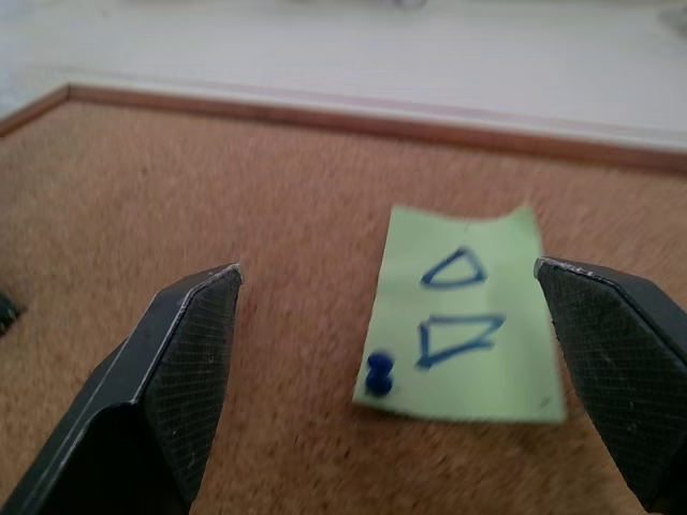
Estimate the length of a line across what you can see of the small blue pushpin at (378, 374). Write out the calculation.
Actual span ≈ 1.2 cm
Endpoints: (378, 396), (380, 351)
Span in the image = sqrt((380 - 378)^2 + (396 - 351)^2) = 45 px
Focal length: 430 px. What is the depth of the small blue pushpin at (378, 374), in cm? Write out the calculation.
Depth = focal length * actual span / span in the image = 430 * 1.2 / 45 = 11.5 cm
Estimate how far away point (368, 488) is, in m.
0.097
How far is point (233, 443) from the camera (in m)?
0.107
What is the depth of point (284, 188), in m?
0.185
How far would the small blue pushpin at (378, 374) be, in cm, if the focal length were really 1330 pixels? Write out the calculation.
Depth = focal length * actual span / span in the image = 1330 * 1.2 / 45 = 35.5 cm
